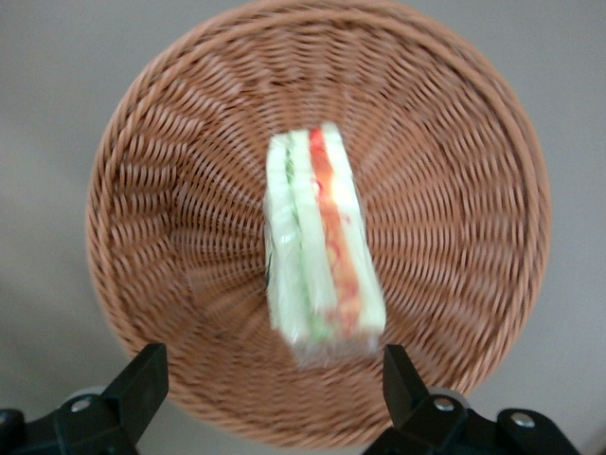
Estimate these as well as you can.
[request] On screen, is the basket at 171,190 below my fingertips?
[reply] no
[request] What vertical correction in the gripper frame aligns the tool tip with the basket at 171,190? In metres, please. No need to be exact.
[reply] 0.07m up
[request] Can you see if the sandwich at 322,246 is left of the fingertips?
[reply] no
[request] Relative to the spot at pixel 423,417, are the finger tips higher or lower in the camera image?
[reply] higher
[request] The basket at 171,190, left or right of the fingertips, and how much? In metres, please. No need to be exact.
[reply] 0.08m left
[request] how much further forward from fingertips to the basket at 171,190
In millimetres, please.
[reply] 115mm
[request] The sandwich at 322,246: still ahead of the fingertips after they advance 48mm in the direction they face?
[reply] no
